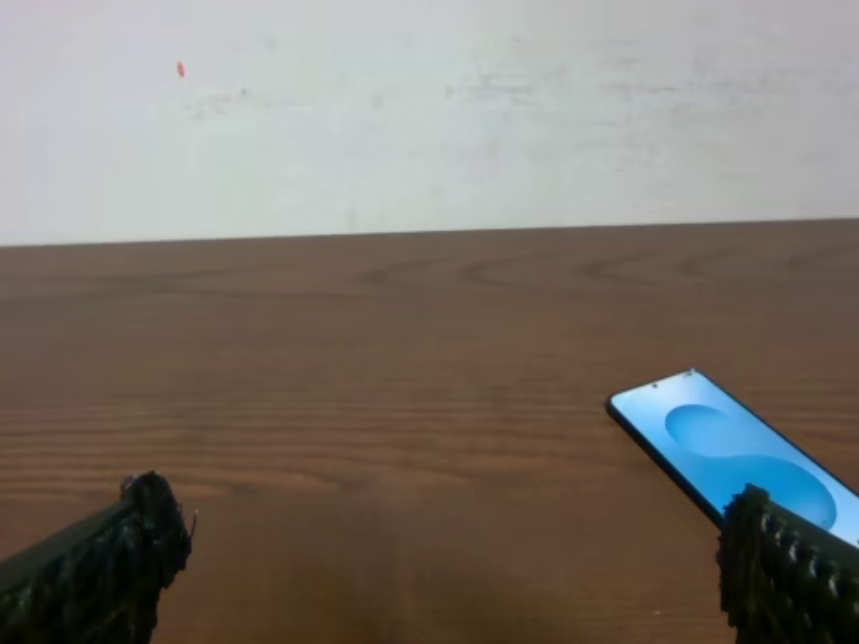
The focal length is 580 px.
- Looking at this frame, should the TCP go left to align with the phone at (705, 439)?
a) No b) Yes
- a) No
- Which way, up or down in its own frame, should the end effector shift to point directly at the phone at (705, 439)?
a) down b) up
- a) down
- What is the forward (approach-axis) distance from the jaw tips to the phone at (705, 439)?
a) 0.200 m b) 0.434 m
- a) 0.200 m
